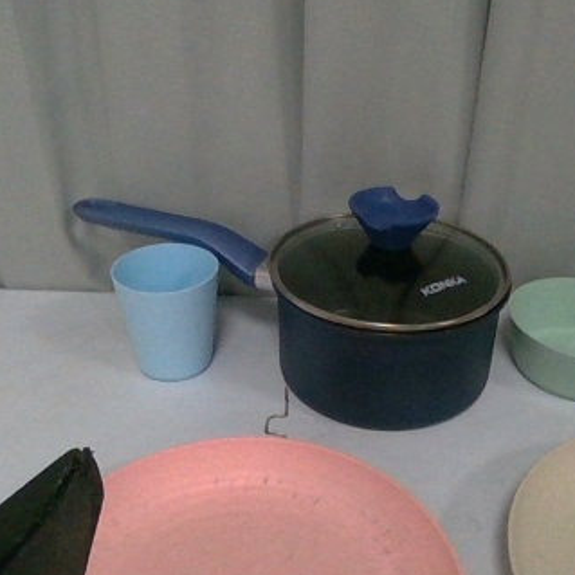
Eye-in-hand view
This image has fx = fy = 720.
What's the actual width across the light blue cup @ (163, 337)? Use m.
0.065

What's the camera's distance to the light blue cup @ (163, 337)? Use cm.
51.9

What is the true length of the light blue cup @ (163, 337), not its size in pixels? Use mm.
103

